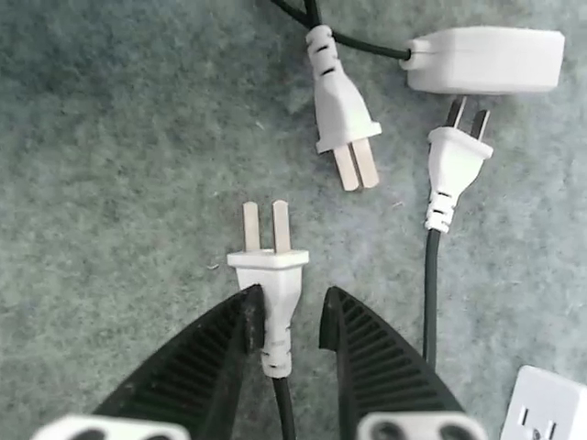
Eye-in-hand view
the long white socket block length: 5.5 cm
the long white socket block est. width: 2.2 cm
the long white socket block camera depth: 13.8 cm
